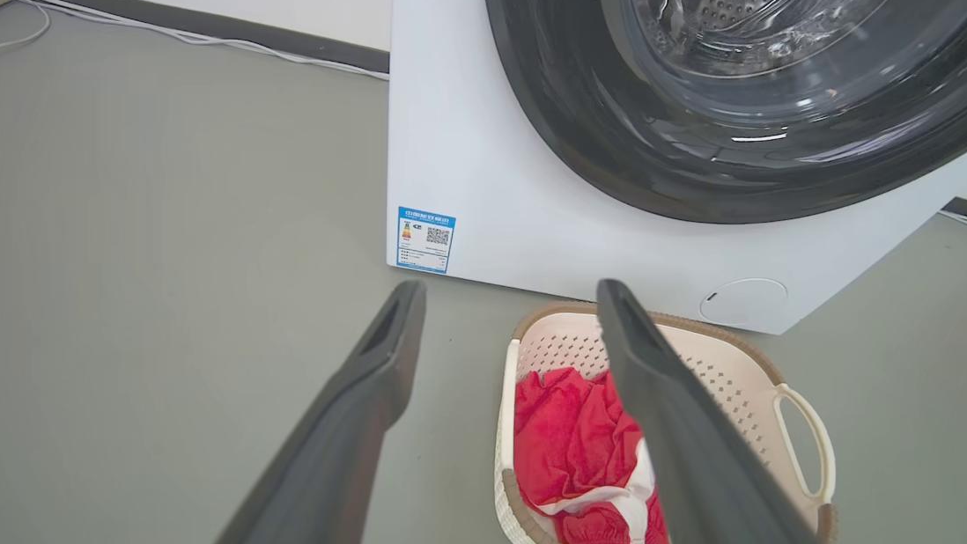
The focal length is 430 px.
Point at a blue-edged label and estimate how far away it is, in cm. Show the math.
Pixel: (427, 227)
Endpoints: (397, 236), (450, 246)
Apparent span = sqrt((450 - 397)**2 + (246 - 236)**2) = 54 px
True span ~ 6.6 cm
Depth = focal length * true span / apparent span = 430 * 6.6 / 54 = 52.6 cm
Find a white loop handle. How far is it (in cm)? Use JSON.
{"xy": [823, 496], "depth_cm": 35.5}
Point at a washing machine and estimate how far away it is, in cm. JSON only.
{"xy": [701, 99], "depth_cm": 38.7}
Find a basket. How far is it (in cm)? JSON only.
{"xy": [557, 340], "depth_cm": 45.3}
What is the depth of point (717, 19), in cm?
36.0
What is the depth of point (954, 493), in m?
0.55
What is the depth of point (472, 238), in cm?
52.1
